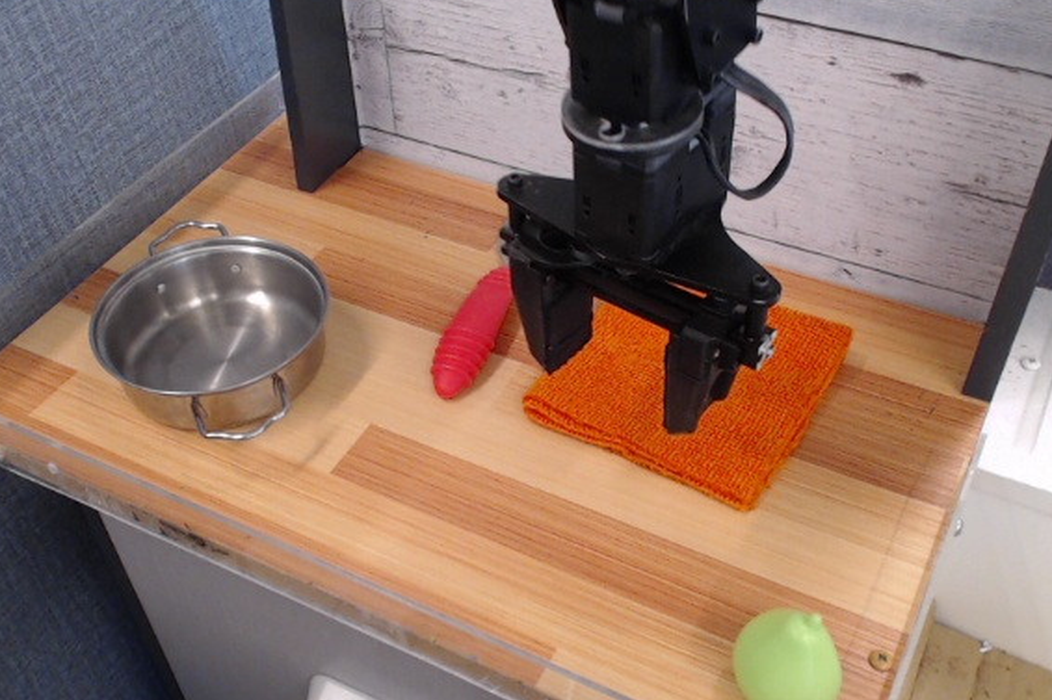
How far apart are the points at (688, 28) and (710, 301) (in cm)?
8.7
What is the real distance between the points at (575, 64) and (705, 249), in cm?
7.1
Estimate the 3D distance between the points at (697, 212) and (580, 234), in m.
0.037
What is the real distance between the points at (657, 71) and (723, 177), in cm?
6.6
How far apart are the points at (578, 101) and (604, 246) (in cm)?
4.8
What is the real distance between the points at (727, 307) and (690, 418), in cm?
4.2
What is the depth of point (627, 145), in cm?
30.5
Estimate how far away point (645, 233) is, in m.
0.330
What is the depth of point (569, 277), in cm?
37.5
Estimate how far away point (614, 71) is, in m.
0.301
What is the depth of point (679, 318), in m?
0.350
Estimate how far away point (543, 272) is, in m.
0.371
